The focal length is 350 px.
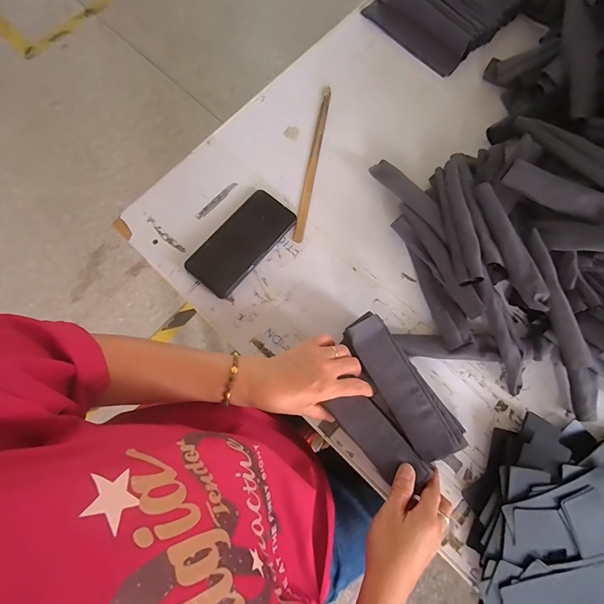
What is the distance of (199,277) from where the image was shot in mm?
502

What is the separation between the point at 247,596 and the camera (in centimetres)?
23.1

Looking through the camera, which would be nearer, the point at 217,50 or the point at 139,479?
the point at 139,479

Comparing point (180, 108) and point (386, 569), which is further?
point (180, 108)

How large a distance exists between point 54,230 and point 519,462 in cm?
165.9

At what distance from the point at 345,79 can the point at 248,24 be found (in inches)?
43.23

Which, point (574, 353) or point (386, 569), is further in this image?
point (574, 353)

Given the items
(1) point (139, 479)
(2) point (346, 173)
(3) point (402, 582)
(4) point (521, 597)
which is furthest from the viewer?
(2) point (346, 173)

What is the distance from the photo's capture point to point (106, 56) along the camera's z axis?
153.4cm

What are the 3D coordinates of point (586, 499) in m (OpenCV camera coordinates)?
(0.322, 0.224, 0.396)

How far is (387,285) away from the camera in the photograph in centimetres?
50.4

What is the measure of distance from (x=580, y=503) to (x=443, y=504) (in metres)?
0.153

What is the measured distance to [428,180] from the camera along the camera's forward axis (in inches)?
20.90

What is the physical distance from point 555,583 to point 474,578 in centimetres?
8.6

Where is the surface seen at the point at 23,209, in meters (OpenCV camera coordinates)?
(-1.147, -0.380, 1.450)

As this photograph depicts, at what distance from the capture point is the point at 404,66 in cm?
59.3

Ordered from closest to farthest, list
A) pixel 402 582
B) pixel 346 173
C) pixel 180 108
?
pixel 402 582
pixel 346 173
pixel 180 108

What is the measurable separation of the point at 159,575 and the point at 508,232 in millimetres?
493

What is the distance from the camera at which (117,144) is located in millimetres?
1393

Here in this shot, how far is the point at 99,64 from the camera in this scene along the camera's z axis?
4.960 ft

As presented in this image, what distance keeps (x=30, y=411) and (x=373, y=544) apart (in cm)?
33.8

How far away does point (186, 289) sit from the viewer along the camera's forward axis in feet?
1.678

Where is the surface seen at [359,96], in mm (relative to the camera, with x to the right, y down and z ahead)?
(95, -335, 575)
